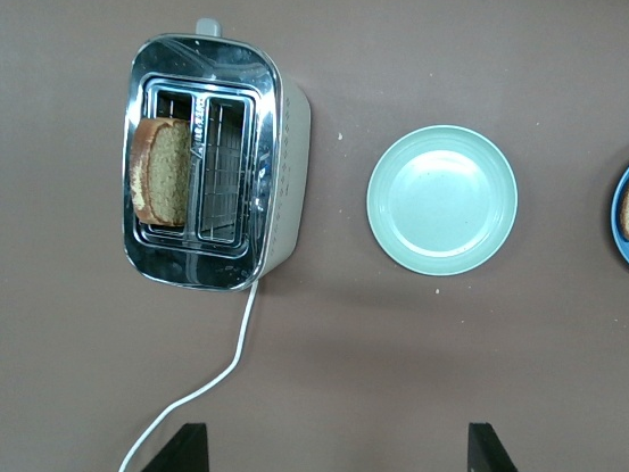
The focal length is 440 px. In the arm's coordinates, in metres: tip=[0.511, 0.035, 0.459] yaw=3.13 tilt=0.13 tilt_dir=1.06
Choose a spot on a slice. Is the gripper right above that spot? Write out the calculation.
Slice: pixel (160, 146)
Where the gripper would land: (381, 243)
Gap right in the image ≈ -0.196 m
Gap up in the image ≈ 0.124 m
Image right, in the arm's axes = (cos(yaw), sin(yaw)) = (cos(3.13), sin(3.13)) = (-1.000, 0.012)
Image up, in the arm's axes = (-sin(yaw), cos(yaw)) = (-0.012, -1.000)
Move = gap right × image right + gap up × image up = -0.196 × (-1.000, 0.012) + 0.124 × (-0.012, -1.000) = (0.195, -0.126) m
Target = tip + move = (0.511, 0.035) + (0.195, -0.126) = (0.706, -0.091) m
Distance to move = √(0.195² + (-0.126)²) = 0.232 m
Lined up (within 0.02 m)? 0.232 ≥ 0.02, so no
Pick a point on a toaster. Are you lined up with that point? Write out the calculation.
Toaster: pixel (246, 112)
Where the gripper would land: (381, 243)
Gap right in the image ≈ -0.121 m
Gap up in the image ≈ 0.155 m
Image right, in the arm's axes = (cos(yaw), sin(yaw)) = (cos(3.13), sin(3.13)) = (-1.000, 0.012)
Image up, in the arm's axes = (-sin(yaw), cos(yaw)) = (-0.012, -1.000)
Move = gap right × image right + gap up × image up = -0.121 × (-1.000, 0.012) + 0.155 × (-0.012, -1.000) = (0.119, -0.156) m
Target = tip + move = (0.511, 0.035) + (0.119, -0.156) = (0.630, -0.121) m
Distance to move = √(0.119² + (-0.156)²) = 0.196 m
Lined up (within 0.02 m)? 0.196 ≥ 0.02, so no
